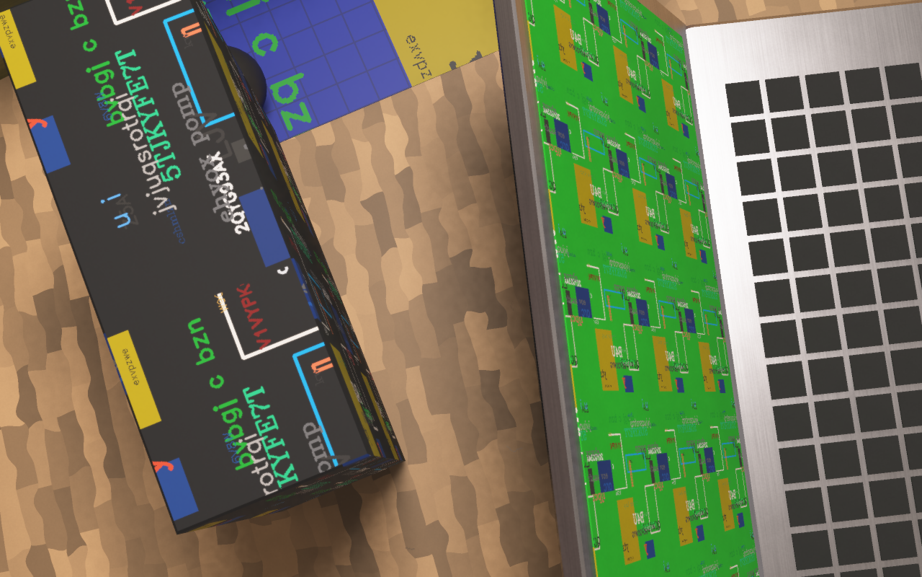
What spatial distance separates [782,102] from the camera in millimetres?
580

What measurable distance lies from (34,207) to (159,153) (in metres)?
0.242

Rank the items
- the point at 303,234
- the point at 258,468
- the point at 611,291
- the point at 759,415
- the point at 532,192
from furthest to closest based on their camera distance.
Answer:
the point at 759,415
the point at 303,234
the point at 611,291
the point at 532,192
the point at 258,468

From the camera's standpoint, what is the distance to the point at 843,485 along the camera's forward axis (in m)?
0.555

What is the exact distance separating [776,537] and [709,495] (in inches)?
2.90

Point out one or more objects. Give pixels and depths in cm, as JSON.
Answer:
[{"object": "box", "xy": [196, 257], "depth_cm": 36.8}]

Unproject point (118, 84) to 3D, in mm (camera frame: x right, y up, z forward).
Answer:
(-104, 62, 376)

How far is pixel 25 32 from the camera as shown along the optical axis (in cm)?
37.9

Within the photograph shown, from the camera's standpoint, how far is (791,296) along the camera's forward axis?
56.7 centimetres

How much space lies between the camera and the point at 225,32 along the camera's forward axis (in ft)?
1.966

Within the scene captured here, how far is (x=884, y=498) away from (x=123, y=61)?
378 mm

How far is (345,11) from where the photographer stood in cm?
60.1

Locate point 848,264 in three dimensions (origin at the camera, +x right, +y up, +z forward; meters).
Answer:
(0.178, 0.011, 0.569)

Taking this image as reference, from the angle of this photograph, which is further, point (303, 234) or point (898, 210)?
point (898, 210)

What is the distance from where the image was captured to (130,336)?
0.365 metres

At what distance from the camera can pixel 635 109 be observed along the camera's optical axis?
1.631ft

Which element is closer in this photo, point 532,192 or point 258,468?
point 258,468

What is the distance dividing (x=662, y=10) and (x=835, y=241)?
13.3 cm
